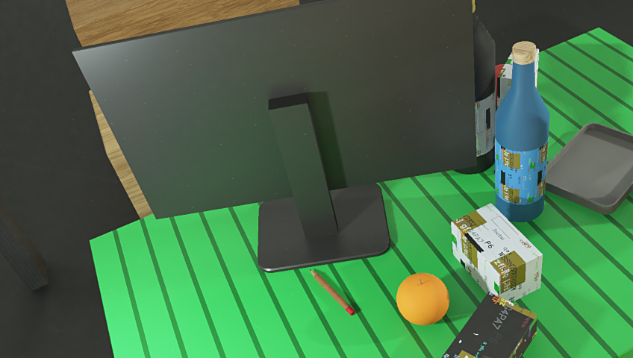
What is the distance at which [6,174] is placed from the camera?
2950 millimetres

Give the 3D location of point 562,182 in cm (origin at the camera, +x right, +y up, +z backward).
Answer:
(40.7, -0.6, -109.9)

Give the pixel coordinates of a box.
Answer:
(496, 253)

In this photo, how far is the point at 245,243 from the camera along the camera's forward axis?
113.4 cm

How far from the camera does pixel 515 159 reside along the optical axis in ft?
3.19

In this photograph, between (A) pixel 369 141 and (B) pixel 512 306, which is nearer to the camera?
(B) pixel 512 306

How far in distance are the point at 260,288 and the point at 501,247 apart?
0.38 m

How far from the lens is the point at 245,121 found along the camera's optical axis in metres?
0.97

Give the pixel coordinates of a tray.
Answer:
(593,168)

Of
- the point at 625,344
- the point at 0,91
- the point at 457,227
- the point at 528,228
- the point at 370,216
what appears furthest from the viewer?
the point at 0,91

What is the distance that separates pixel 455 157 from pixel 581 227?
0.22 metres

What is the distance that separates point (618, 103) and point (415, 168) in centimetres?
45.4

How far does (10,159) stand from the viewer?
9.940 feet

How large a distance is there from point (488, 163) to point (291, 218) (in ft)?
1.16

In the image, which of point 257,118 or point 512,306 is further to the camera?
point 257,118

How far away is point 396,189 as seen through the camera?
1.16m

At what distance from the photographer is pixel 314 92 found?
93.8 cm

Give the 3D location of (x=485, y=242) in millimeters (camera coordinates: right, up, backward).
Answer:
(240, -90, -943)

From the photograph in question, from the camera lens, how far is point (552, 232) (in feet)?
3.38
